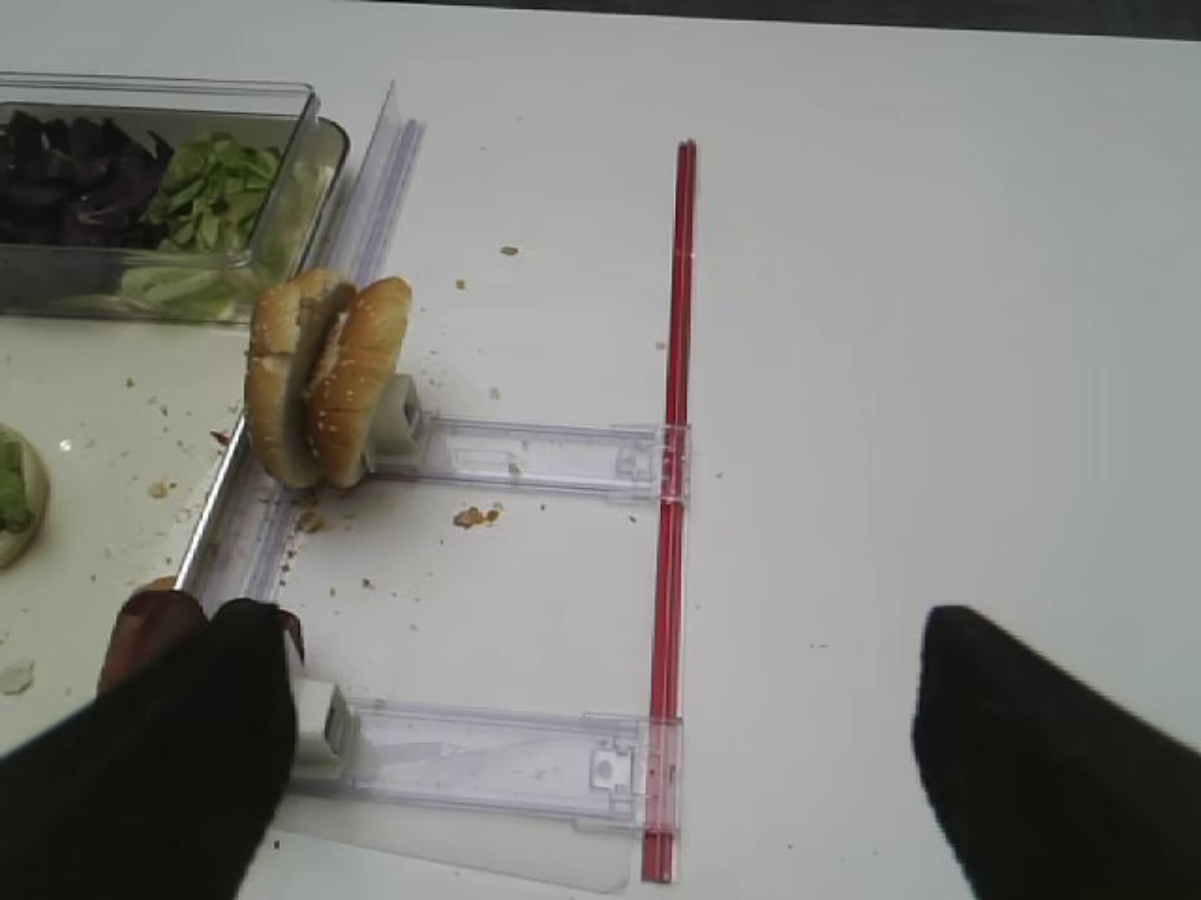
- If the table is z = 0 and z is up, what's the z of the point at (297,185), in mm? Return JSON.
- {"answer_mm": 26}
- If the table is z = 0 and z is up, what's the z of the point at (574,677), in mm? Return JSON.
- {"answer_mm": 0}
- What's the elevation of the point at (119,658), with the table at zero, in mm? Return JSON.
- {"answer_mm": 71}
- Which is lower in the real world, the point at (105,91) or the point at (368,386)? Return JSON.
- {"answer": "point at (105,91)"}
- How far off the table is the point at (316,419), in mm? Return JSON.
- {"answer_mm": 64}
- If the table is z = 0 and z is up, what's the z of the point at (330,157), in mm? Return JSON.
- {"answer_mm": 16}
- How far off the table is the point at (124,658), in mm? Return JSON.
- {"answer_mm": 71}
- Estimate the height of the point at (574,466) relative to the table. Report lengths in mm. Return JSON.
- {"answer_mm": 0}
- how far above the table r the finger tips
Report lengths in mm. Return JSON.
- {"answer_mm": 222}
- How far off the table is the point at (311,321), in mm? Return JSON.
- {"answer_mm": 82}
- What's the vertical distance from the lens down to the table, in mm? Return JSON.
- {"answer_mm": 337}
